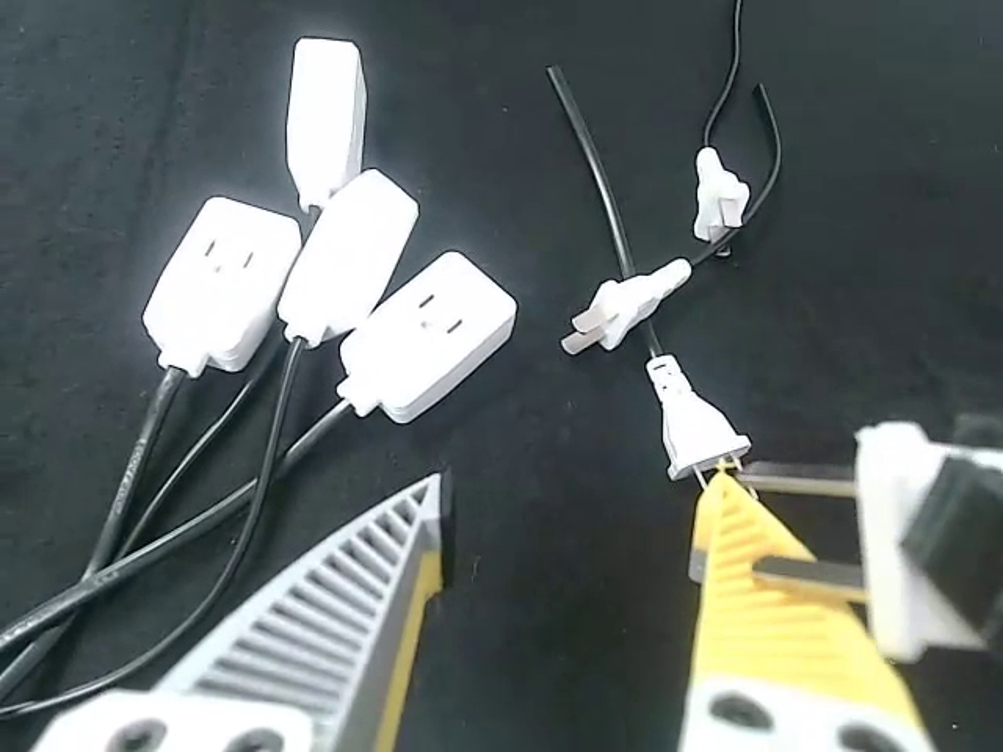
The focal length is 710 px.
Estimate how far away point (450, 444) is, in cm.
21.4
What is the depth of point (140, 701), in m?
0.073
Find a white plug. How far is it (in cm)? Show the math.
Location: (210, 309)
Edges: (184, 369), (257, 209)
Span in pixels = sqrt((257 - 184)^2 + (369 - 209)^2) = 176 px
Real span ≈ 5.4 cm
Depth = focal length * real span / span in pixels = 710 * 5.4 / 176 = 21.8 cm
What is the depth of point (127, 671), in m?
0.173
